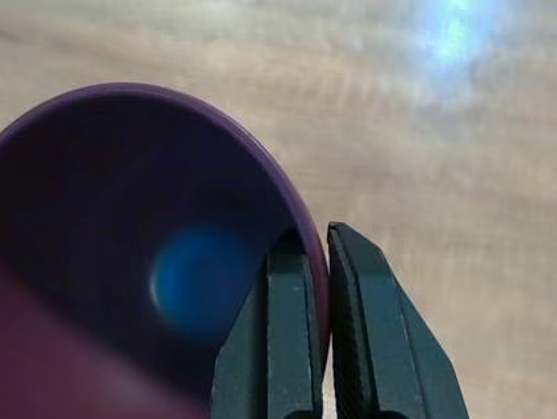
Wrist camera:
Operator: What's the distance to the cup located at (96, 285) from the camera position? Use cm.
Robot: 13.8 cm
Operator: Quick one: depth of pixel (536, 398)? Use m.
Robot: 0.222 m
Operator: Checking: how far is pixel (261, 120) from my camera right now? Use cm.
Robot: 33.6 cm
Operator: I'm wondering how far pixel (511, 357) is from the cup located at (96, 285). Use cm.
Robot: 17.8 cm
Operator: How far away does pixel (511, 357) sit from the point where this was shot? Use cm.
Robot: 23.3 cm
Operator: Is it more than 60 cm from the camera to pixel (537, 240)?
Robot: nope
